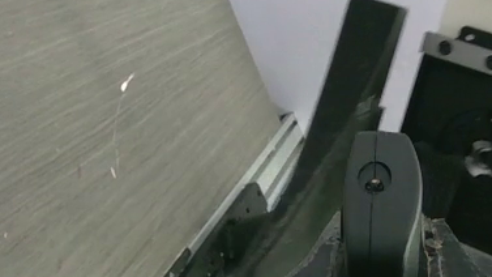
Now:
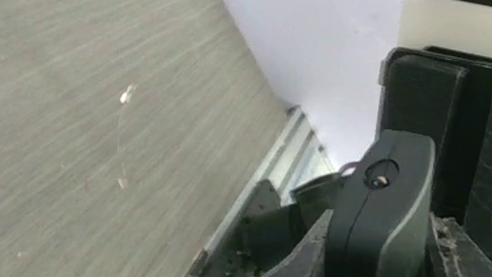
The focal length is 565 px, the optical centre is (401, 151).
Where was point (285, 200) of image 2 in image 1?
[271, 205]
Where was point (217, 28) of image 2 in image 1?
[220, 26]
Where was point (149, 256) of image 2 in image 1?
[133, 249]
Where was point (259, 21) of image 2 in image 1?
[261, 24]
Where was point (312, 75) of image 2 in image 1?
[309, 83]
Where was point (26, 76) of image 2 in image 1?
[31, 54]
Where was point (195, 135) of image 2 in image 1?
[189, 131]
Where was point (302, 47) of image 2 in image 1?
[301, 55]
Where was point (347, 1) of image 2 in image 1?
hidden
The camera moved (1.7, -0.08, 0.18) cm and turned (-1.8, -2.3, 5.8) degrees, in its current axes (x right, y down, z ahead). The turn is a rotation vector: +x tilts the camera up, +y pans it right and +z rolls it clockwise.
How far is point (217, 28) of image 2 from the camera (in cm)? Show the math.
In image 1: (220, 26)
Lens distortion: small
Corrected for the turn = (220, 26) rotated by (1.8, 2.3, -5.8) degrees = (231, 27)
Shift in x = 231 - 217 = 14 px
Pixels from centre = 231 - 401 = -170 px
Depth = (focal length * move right - pixels from centre * move ahead) / shift = (565 * 1.7 - (-170) * 0.18) / 14 = (960.5 - (-30.6)) / 14 = 991.1 / 14 = 70.8 cm
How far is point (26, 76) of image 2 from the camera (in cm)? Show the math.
In image 1: (31, 54)
Lens distortion: too large to triangulate
Depth by eye ~ 40.2 cm
